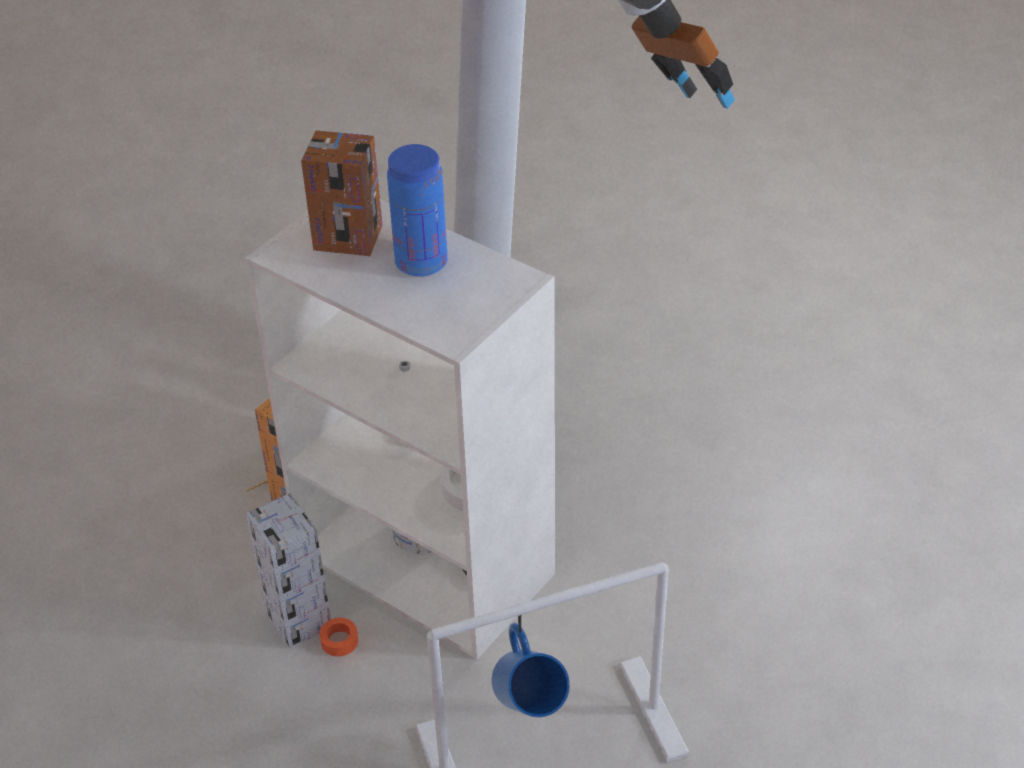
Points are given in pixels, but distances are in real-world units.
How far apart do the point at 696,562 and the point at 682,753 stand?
0.326 m

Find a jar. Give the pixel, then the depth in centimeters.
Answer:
(417, 210), 181.1 centimeters

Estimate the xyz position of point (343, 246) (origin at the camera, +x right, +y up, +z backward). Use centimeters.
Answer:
(-20.1, 16.4, -191.1)

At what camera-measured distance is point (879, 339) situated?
2597 millimetres

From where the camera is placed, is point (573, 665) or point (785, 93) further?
point (785, 93)

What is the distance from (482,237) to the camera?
7.164ft

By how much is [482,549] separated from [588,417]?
1.668ft

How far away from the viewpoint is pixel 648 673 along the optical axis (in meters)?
2.116

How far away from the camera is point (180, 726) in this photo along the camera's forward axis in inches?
82.03

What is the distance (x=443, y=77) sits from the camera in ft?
10.440

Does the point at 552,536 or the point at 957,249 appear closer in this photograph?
the point at 552,536

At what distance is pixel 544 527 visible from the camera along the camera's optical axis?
2.158m

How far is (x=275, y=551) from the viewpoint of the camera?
6.677ft

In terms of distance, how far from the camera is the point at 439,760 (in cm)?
198.9

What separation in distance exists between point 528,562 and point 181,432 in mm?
641

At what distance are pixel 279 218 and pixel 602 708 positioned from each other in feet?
3.881

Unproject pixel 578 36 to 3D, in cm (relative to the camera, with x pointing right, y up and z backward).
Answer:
(13.7, 71.4, -328.2)

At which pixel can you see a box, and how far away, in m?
(342, 192), 1.854 m

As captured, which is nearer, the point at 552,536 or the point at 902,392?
the point at 552,536
